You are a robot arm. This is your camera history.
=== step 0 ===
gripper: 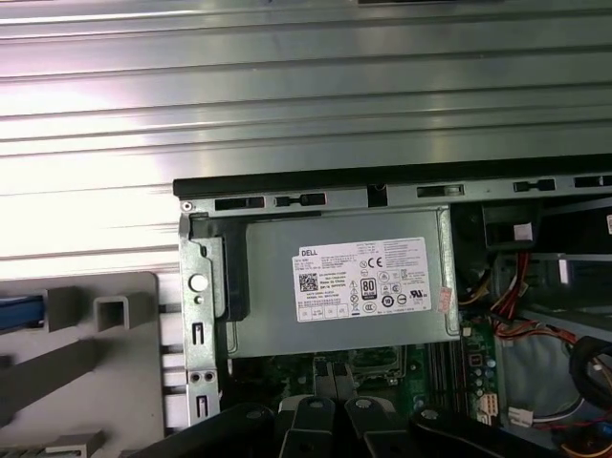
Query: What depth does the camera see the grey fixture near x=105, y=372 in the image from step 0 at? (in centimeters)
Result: 35.8 cm
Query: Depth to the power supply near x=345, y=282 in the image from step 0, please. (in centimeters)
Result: 21.6 cm
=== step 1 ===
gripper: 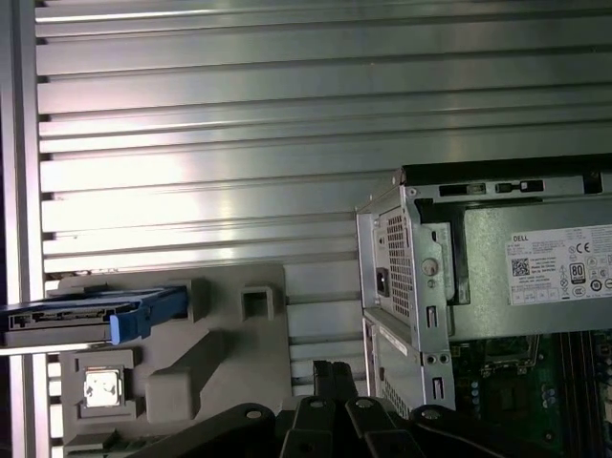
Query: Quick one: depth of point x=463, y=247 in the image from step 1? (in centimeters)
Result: 20.8 cm
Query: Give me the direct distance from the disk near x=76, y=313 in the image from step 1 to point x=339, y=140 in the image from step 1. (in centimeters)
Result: 27.3 cm
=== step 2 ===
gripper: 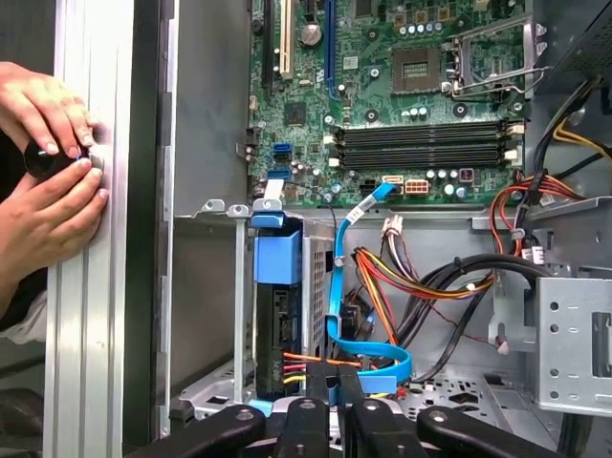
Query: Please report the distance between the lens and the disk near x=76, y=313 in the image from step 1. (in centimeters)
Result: 21.7 cm
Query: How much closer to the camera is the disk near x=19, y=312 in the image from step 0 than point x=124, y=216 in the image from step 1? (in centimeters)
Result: 7.4 cm
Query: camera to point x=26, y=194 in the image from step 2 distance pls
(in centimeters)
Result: 39.8 cm
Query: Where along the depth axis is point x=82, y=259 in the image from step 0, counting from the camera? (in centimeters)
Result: 36.8 cm
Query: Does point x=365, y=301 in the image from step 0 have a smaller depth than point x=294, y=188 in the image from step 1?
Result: yes
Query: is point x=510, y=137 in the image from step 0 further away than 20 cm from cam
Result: yes
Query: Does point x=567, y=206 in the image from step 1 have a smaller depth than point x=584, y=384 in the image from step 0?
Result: yes
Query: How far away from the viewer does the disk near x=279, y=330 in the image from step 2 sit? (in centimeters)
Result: 21.5 cm
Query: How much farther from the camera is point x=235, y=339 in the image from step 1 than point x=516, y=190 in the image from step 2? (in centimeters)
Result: 5.8 cm
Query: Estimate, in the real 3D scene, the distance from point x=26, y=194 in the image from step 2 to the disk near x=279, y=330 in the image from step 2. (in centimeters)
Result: 35.0 cm
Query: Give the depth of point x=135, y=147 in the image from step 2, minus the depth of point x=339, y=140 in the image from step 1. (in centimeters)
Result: -16.1 cm
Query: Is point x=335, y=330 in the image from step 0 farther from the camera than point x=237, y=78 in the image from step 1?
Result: no
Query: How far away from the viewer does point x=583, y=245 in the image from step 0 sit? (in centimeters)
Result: 26.1 cm
